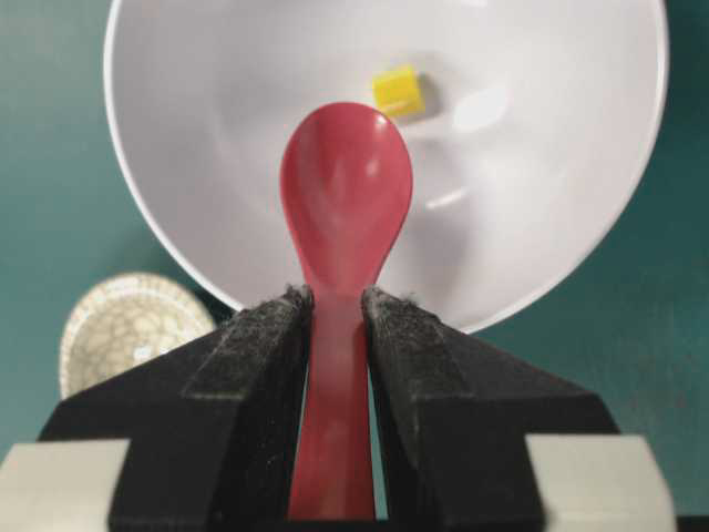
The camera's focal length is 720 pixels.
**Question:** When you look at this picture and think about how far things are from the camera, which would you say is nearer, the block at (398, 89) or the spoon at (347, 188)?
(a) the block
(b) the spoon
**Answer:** (b) the spoon

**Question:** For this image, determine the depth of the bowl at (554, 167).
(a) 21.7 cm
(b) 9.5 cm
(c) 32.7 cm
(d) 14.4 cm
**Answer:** (a) 21.7 cm

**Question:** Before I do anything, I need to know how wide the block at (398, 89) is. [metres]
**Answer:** 0.015 m.

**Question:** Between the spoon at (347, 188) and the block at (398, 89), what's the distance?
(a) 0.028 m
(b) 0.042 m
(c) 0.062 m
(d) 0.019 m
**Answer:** (c) 0.062 m

